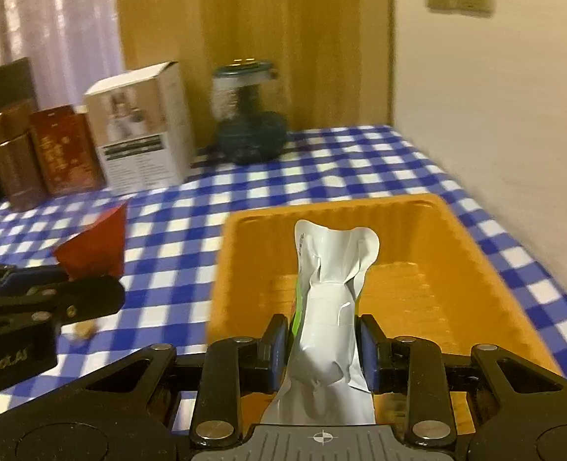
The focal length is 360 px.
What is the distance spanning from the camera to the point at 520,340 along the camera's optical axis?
0.195 m

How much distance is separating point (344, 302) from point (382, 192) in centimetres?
38.3

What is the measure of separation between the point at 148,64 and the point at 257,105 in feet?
0.776

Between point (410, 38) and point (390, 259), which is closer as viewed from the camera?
point (390, 259)

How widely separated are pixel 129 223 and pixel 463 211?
0.457m

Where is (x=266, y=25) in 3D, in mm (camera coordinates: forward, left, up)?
(593, 38, 366)

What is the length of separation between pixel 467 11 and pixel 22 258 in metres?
0.710

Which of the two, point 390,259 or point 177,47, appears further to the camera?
point 177,47

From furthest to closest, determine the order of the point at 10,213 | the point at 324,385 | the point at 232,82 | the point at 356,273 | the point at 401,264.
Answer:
the point at 10,213 > the point at 232,82 > the point at 401,264 > the point at 356,273 > the point at 324,385

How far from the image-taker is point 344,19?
599mm

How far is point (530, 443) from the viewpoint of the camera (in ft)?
0.144

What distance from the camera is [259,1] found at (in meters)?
0.566

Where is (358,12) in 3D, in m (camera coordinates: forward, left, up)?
(0.592, -0.129, 0.406)

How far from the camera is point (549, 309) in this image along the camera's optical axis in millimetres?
277

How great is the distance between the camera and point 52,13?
1144mm

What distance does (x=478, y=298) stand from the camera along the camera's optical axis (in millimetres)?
251

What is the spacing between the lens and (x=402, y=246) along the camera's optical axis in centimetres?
36.0

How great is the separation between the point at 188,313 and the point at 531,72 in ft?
1.404

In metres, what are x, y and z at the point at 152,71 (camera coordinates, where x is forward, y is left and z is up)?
(0.511, 0.207, 0.244)

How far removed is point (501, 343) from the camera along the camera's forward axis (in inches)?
8.48

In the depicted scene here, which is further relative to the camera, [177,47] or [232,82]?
[177,47]

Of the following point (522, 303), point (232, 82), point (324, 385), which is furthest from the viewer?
point (232, 82)

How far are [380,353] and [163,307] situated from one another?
302 millimetres
